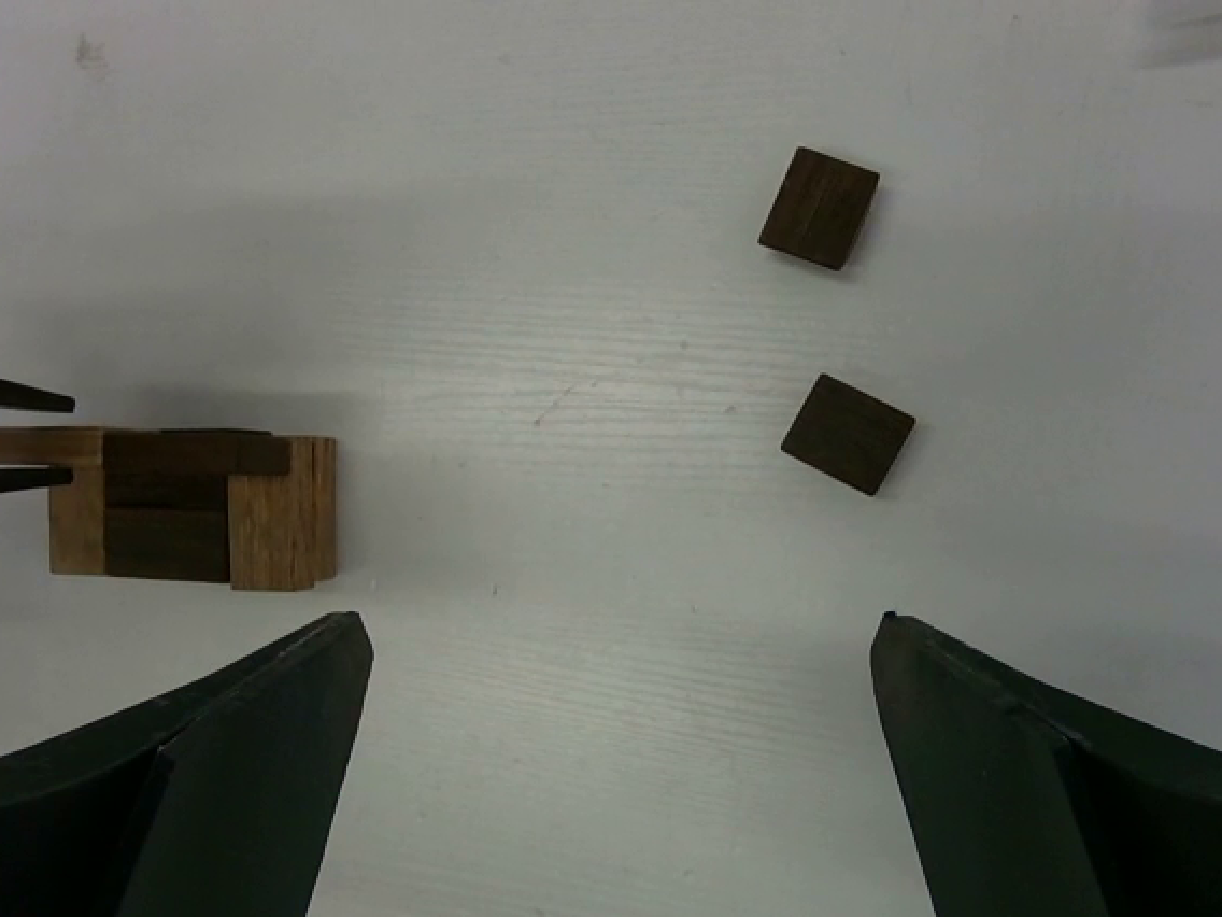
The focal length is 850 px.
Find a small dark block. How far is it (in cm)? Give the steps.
Position in the image: (848, 435)
Endpoints: (801, 411), (894, 458)
Apparent size = √((894 − 801)² + (458 − 411)²) = 104 px
Physical size ≈ 3.4 cm
Distance = focal length × physical size ÷ apparent size = 850 × 3.4 ÷ 104 = 27.8 cm
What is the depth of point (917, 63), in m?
0.289
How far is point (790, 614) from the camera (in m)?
0.307
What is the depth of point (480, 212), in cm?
33.1
